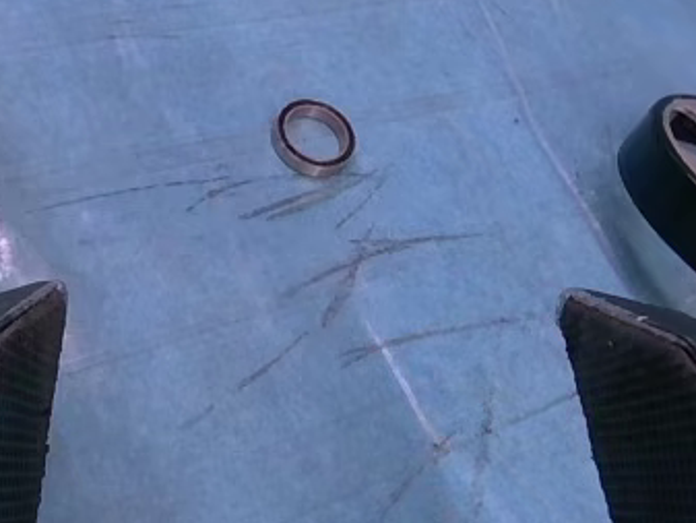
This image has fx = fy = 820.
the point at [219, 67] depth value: 7.6 in
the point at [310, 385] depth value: 6.3 in
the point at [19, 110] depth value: 6.5 in
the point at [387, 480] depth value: 6.2 in
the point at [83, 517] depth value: 5.2 in
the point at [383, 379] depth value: 6.6 in
